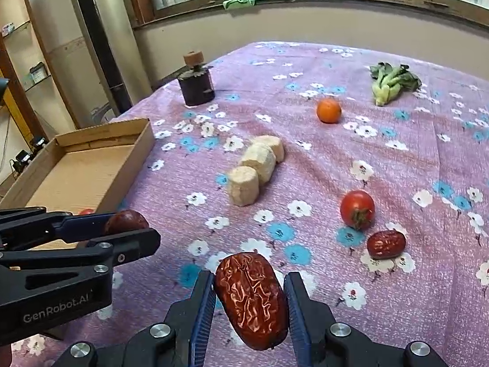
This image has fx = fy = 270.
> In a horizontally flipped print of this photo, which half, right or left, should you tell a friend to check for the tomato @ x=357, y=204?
Left.
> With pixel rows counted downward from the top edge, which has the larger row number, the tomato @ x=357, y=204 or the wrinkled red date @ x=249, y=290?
The wrinkled red date.
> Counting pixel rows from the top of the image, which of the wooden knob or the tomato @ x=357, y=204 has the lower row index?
The wooden knob.
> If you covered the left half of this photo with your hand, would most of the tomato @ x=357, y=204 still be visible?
Yes.
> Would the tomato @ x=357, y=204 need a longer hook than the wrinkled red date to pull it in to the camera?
Yes.
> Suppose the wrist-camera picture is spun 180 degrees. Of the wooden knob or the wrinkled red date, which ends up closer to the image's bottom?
The wooden knob.
